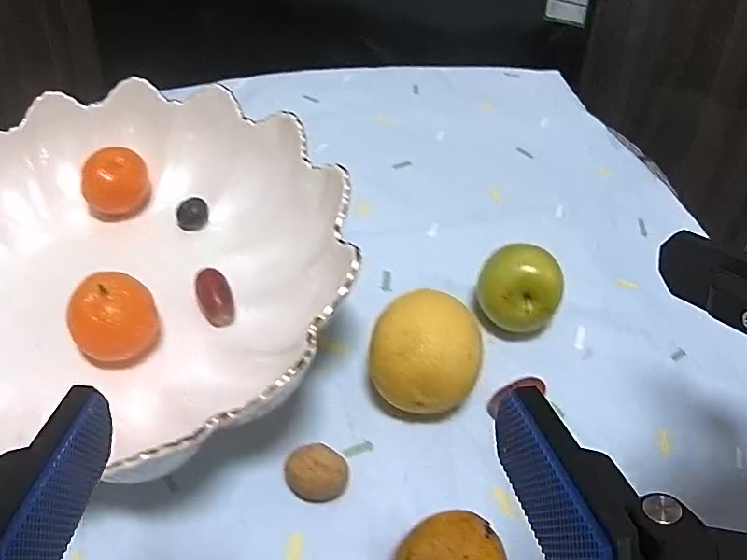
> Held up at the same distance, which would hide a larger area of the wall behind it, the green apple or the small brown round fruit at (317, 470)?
the green apple
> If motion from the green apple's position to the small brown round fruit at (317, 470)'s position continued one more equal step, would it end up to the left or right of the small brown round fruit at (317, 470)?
left
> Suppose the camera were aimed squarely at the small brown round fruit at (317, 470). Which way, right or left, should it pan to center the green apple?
right
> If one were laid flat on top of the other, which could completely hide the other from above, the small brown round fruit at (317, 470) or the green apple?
the green apple
